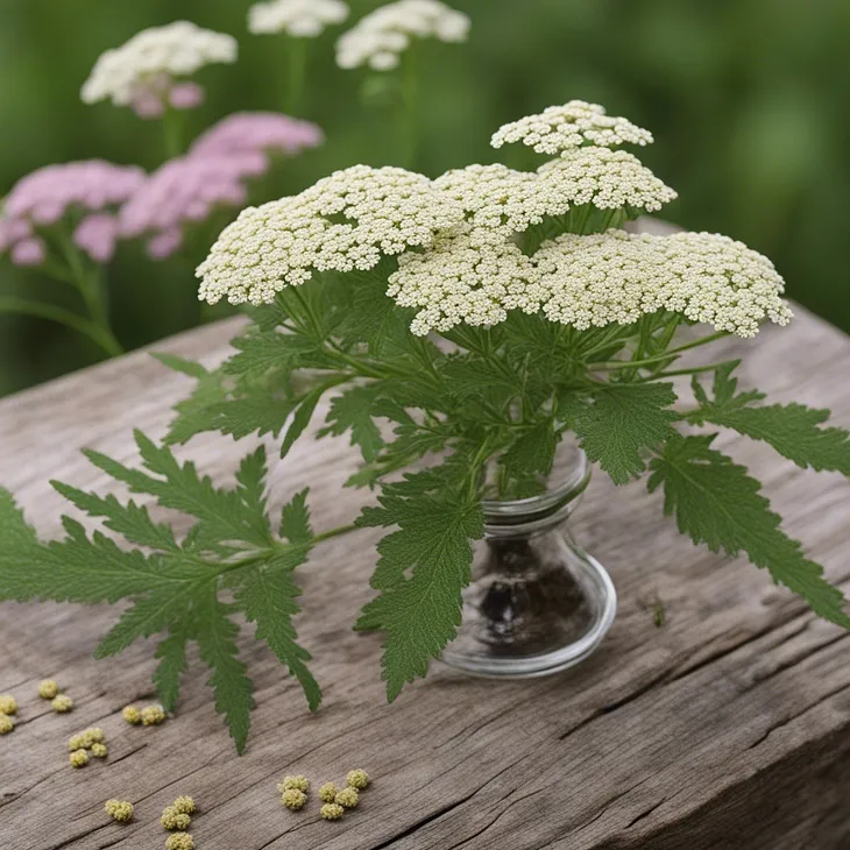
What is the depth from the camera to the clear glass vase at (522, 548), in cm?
88.0
